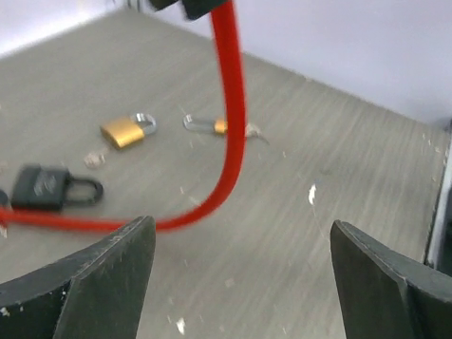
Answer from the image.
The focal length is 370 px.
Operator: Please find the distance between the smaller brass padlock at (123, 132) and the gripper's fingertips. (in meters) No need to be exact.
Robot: 0.39 m, roughly.
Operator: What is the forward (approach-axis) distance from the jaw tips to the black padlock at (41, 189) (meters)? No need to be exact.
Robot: About 0.17 m.
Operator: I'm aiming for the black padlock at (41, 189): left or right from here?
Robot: Should be left.
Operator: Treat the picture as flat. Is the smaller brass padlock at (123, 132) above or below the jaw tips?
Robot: The smaller brass padlock at (123, 132) appears above the jaw tips in the picture.
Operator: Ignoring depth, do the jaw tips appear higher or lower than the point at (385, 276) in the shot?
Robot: In the shot, the jaw tips appear higher than the point at (385, 276).
